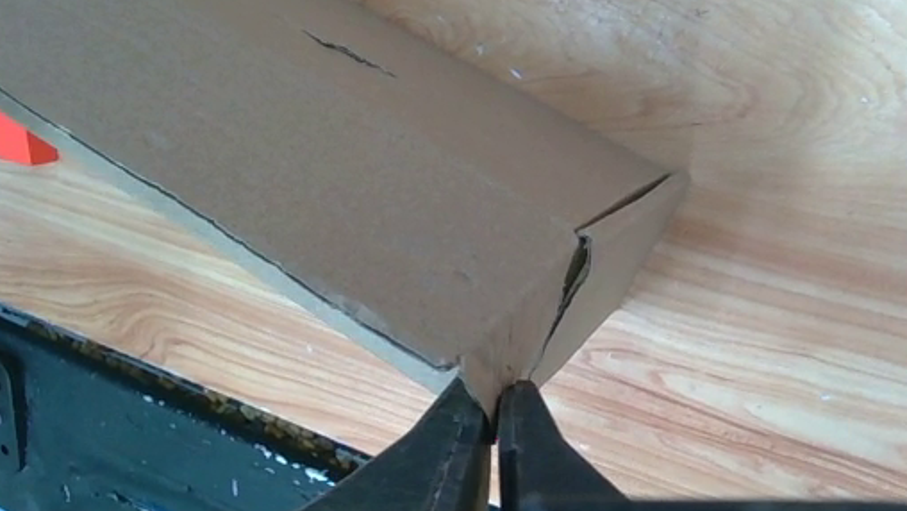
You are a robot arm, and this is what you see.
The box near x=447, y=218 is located 34 millimeters from the end effector's fingertips.
